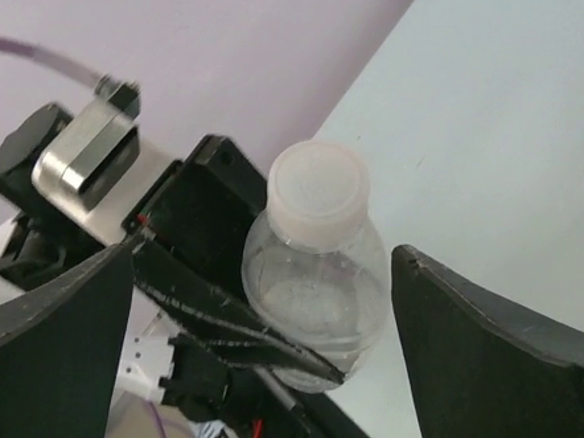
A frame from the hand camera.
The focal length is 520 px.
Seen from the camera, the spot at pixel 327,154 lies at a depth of 6.6 inches.
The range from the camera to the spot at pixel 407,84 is 32.2 inches.
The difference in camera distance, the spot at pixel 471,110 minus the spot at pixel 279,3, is -5.8 inches.
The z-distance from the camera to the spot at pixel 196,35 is 31.3 inches.
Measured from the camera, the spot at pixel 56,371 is 3.7 inches away.
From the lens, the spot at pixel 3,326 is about 3.4 inches away.
